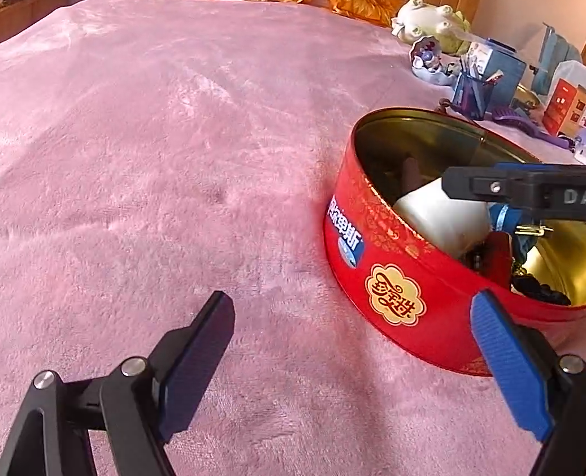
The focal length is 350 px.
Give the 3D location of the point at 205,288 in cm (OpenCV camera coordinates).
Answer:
(-5.7, 3.3, 21.9)

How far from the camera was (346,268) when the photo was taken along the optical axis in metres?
0.240

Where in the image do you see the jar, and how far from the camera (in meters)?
(440, 219), 0.210 meters

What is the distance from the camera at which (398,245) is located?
7.50 inches

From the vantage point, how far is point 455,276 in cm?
17.0

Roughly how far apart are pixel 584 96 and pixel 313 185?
0.859 metres

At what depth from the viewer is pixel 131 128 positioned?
355 mm

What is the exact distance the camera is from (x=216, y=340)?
0.346ft

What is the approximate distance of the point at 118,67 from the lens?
0.480 m

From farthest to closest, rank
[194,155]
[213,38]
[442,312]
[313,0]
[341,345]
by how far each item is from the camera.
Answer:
1. [313,0]
2. [213,38]
3. [194,155]
4. [341,345]
5. [442,312]

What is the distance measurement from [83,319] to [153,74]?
43.2 cm

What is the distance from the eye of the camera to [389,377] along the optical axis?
0.661 ft

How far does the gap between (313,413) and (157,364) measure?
0.118 metres

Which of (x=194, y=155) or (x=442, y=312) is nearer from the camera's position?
(x=442, y=312)

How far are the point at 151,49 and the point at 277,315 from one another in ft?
1.960

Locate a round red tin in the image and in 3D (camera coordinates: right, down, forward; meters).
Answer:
(400,298), at (0.065, 0.038, 0.203)

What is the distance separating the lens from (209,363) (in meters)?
0.098

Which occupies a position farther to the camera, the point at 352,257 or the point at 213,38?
the point at 213,38

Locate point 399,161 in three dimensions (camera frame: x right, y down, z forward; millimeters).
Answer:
(120, -86, 371)
